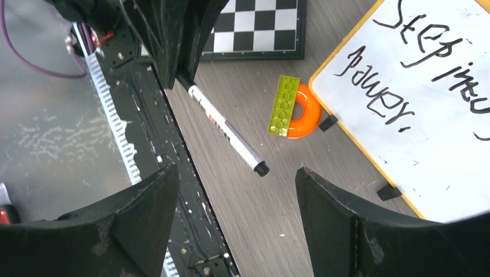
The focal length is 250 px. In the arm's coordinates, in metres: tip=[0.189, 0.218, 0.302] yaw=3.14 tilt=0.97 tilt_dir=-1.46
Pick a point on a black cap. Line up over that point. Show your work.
Black cap: pixel (262, 169)
Spot straight below the gripper: (268, 166)
Error right in the picture ≈ 0.013 m, ignoring height (the point only appears left of the landing spot because of the viewpoint)
Error up in the picture ≈ 0.001 m
Picture right, in the arm's axes = (cos(yaw), sin(yaw)) = (cos(3.14), sin(3.14)) = (-1.000, 0.002)
Picture up, in the arm's axes = (-sin(yaw), cos(yaw)) = (-0.002, -1.000)
Move = error right * picture right + error up * picture up = 0.013 * (-1.000, 0.002) + 0.001 * (-0.002, -1.000) = (-0.013, -0.001) m
Target = tip + move = (0.189, 0.218) + (-0.013, -0.001) = (0.176, 0.217) m
Distance to move = sqrt((-0.013)^2 + (-0.001)^2) = 0.013 m
Lined up already (within 0.02 m)? 0.013 < 0.02, so yes
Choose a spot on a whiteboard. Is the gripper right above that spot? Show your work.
Whiteboard: pixel (400, 82)
Spot straight below the gripper: (268, 166)
Error right in the picture ≈ 0.168 m
Error up in the picture ≈ 0.101 m
Picture right, in the arm's axes = (cos(yaw), sin(yaw)) = (cos(3.14), sin(3.14)) = (-1.000, 0.002)
Picture up, in the arm's axes = (-sin(yaw), cos(yaw)) = (-0.002, -1.000)
Move = error right * picture right + error up * picture up = 0.168 * (-1.000, 0.002) + 0.101 * (-0.002, -1.000) = (-0.168, -0.101) m
Target = tip + move = (0.189, 0.218) + (-0.168, -0.101) = (0.021, 0.117) m
Distance to move = sqrt((-0.168)^2 + (-0.101)^2) = 0.196 m
Lined up (within 0.02 m)? 0.196 >= 0.02, so no
